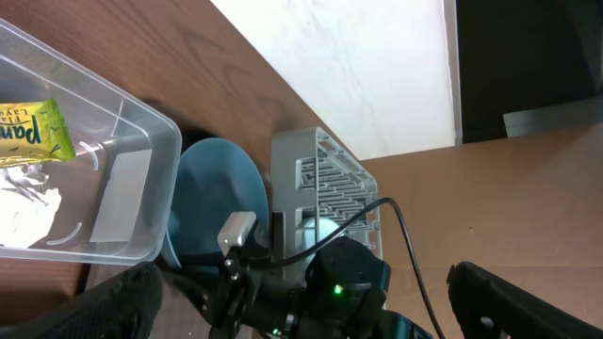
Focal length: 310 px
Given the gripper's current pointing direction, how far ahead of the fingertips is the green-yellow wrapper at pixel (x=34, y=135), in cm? about 14.5 centimeters
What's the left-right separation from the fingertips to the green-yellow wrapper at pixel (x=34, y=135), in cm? left by 20.3 centimeters
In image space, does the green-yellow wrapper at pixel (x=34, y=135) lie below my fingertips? no
